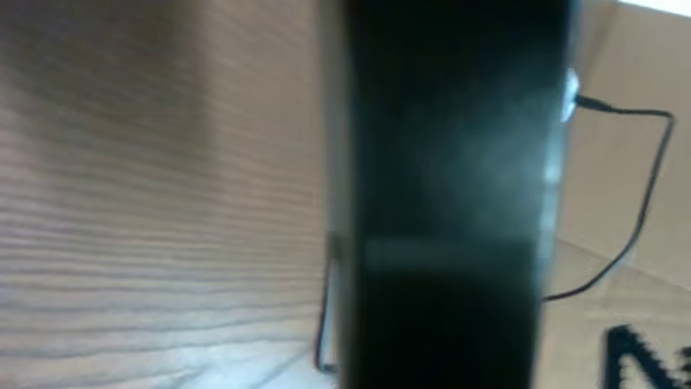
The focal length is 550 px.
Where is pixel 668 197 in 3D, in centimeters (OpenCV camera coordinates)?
(49.8, 0.4, 79.1)

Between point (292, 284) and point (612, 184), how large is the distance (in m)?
0.70

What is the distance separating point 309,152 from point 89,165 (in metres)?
0.12

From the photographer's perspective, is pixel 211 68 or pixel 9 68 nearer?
pixel 9 68

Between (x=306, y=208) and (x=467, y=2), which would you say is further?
(x=306, y=208)

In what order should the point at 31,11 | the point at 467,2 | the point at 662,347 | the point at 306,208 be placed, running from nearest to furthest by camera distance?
the point at 467,2 → the point at 31,11 → the point at 306,208 → the point at 662,347

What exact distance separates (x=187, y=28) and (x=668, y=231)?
815 millimetres

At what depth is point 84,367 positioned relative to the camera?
0.681 feet

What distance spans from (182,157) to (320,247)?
0.418ft

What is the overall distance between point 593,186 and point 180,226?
0.78m

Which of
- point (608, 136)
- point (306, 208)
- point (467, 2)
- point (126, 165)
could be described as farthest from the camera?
point (608, 136)

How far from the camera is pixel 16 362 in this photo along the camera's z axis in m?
0.18

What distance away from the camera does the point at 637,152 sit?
82.2 cm

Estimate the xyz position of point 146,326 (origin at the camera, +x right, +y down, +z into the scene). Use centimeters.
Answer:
(-7.6, 5.2, 22.6)

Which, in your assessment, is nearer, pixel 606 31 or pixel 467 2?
pixel 467 2

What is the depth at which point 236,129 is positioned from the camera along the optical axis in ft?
0.74

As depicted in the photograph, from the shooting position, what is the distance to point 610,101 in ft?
2.80

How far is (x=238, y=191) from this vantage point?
0.24 metres

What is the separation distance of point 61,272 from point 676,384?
0.29 metres

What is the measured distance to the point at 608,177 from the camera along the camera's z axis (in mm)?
837

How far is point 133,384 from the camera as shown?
9.15 inches

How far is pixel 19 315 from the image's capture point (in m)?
0.18

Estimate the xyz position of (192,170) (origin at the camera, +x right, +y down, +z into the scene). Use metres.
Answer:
(-0.056, -0.009, 0.216)
